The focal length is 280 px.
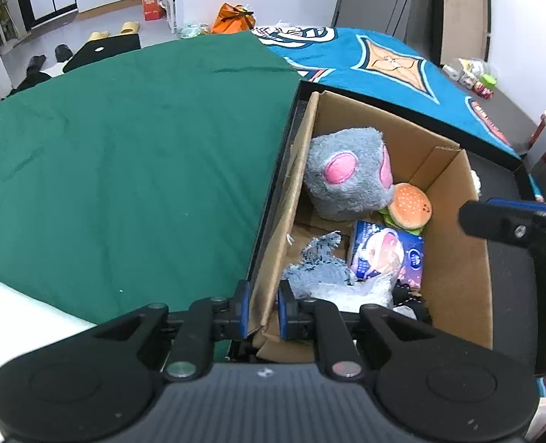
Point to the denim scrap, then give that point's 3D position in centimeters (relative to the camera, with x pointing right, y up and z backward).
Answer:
(316, 269), at (3.2, -3.6, -20.5)

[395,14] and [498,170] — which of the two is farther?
[395,14]

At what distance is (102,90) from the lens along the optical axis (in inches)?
14.14

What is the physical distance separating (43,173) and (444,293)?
0.458 m

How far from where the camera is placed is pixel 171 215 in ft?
0.862

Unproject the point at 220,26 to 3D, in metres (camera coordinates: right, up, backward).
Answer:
(-0.243, 0.927, -1.090)

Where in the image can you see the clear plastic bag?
[347, 292]

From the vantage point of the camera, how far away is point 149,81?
1.233 feet

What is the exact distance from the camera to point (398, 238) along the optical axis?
0.232m

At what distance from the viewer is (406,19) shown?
1.891ft

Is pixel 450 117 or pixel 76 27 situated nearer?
pixel 450 117

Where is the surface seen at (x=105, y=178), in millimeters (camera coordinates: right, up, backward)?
(-189, 48, -277)

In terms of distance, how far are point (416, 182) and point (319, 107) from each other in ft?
0.424

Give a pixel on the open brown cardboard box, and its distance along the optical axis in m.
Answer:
(453, 269), 0.193 m

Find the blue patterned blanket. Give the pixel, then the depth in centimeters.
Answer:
[389,65], 48.0 centimeters

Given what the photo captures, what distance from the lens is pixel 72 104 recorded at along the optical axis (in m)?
0.340

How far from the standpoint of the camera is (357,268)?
22.0 centimetres

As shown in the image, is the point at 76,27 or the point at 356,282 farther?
the point at 76,27

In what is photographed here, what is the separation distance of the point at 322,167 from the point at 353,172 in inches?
0.88

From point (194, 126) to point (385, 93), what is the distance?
12.68 inches

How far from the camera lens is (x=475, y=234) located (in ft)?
0.353

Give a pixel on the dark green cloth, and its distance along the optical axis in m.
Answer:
(123,163), 0.291 m
